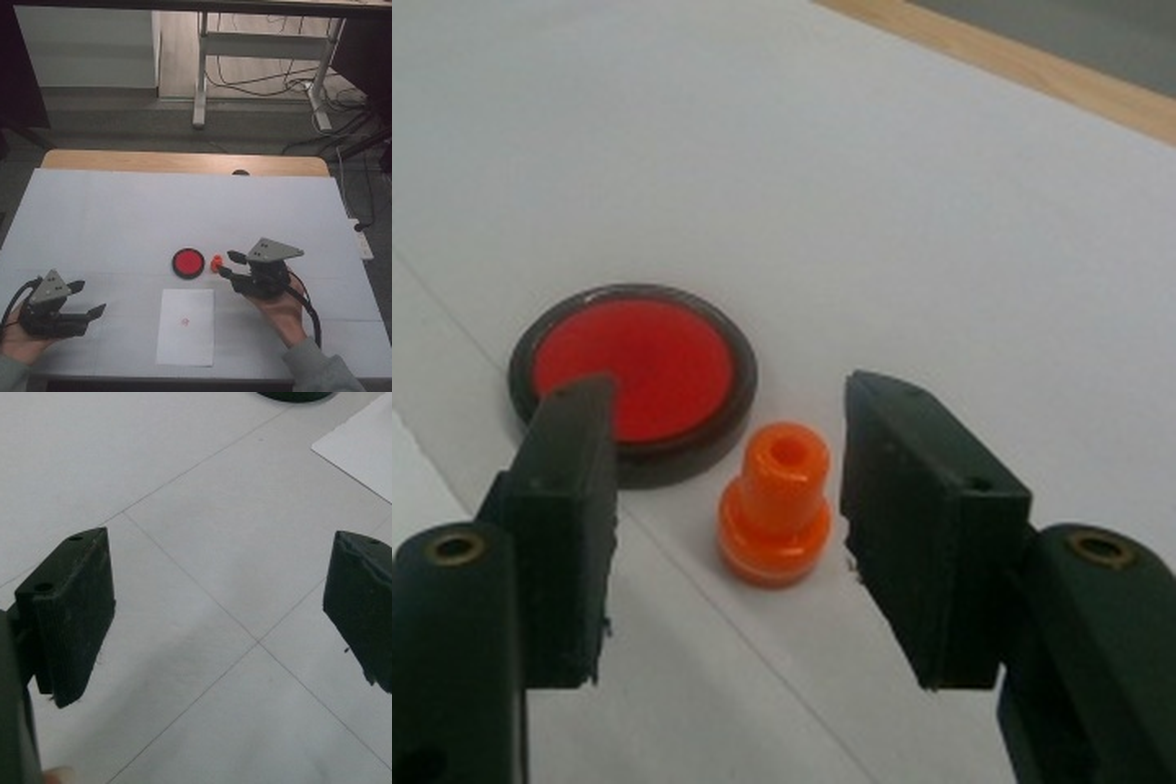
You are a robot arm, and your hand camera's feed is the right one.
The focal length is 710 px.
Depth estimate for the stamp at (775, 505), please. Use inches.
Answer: ~6.0 inches.
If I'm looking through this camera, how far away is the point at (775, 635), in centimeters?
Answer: ~16.1 centimeters.
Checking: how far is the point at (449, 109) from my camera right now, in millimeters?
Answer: ~302 millimeters.
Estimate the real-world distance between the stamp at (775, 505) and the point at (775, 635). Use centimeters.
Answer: ~3.2 centimeters.
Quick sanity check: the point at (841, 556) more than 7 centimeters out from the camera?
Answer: Yes.
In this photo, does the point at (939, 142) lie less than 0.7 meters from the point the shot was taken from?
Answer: Yes.
